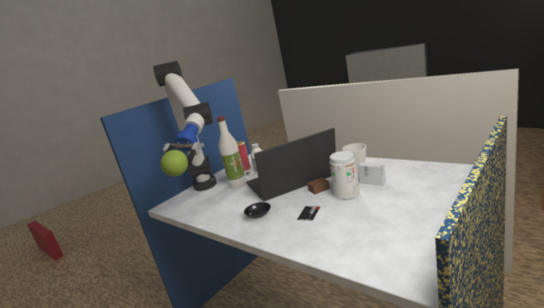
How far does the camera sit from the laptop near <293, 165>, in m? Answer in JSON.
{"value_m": 1.20}
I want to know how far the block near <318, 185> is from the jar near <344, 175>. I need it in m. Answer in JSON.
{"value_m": 0.14}
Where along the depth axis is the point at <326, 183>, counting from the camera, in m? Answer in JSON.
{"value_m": 1.19}
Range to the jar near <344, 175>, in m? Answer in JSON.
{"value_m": 1.07}
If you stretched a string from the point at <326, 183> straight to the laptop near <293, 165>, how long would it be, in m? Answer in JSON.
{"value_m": 0.14}
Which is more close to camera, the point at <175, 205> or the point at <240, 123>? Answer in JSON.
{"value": "point at <175, 205>"}
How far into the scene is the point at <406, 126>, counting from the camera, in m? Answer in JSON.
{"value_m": 1.53}
